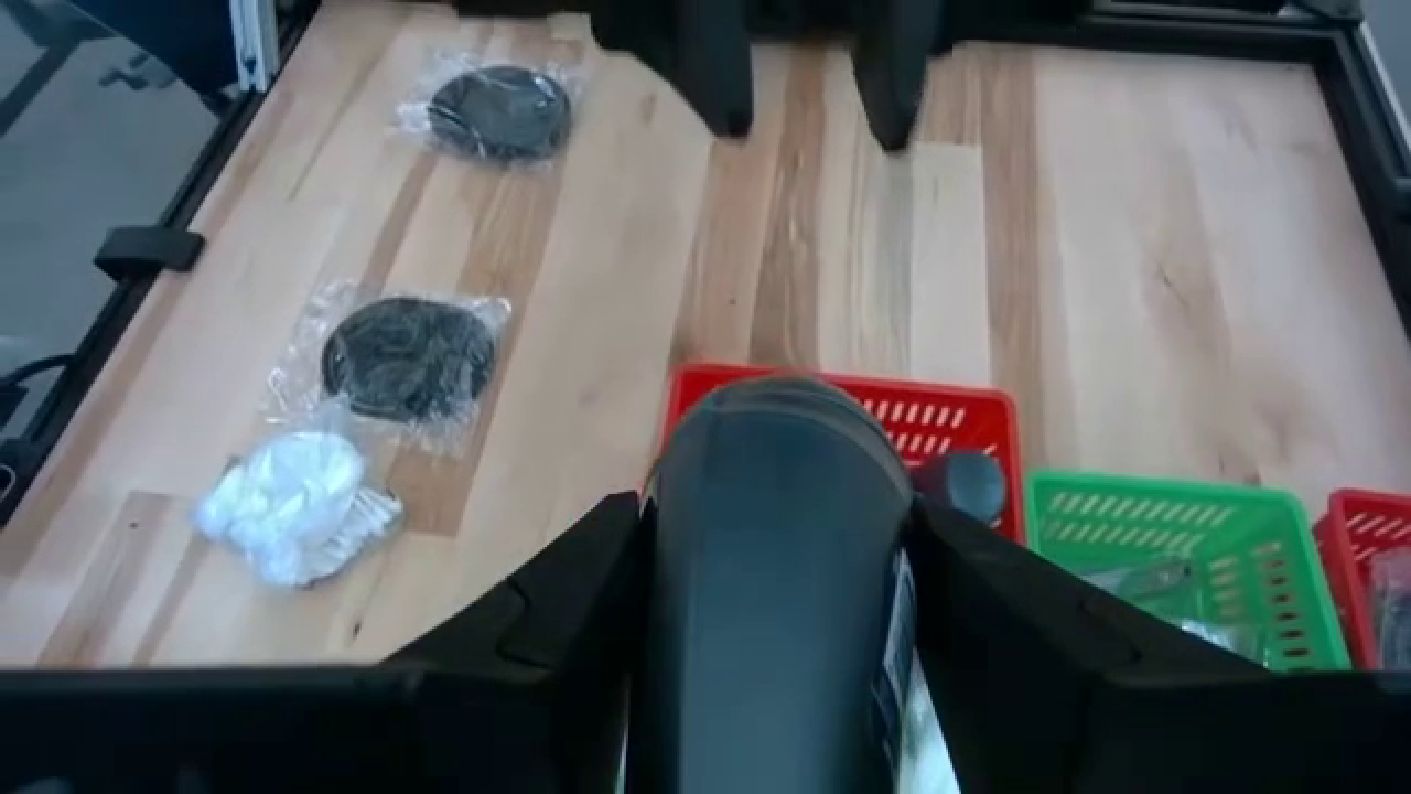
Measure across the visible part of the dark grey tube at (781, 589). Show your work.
Physical size ≈ 3.3 cm
Endpoints: (650, 580), (914, 599)
Size in the image = √((914 - 650)² + (599 - 580)²) = 265 px
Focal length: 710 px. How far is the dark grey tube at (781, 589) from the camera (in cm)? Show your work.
Distance from the camera = focal length · physical size / size in the image = 710 · 3.3 / 265 = 8.8 cm
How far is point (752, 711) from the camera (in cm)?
7.6
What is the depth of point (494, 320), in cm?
40.9
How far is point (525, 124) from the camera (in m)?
0.47
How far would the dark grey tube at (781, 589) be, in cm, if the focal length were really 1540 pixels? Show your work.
Distance from the camera = focal length · physical size / size in the image = 1540 · 3.3 / 265 = 19.2 cm
